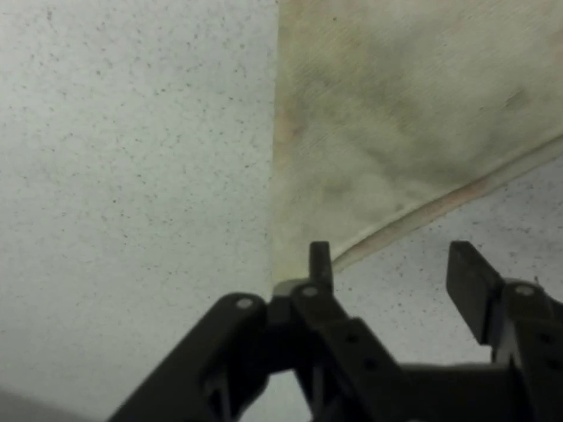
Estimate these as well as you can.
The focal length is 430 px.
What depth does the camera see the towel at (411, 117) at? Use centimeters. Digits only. 21.4
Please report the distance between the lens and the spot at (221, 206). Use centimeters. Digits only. 27.3
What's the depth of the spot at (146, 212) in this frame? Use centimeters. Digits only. 28.6
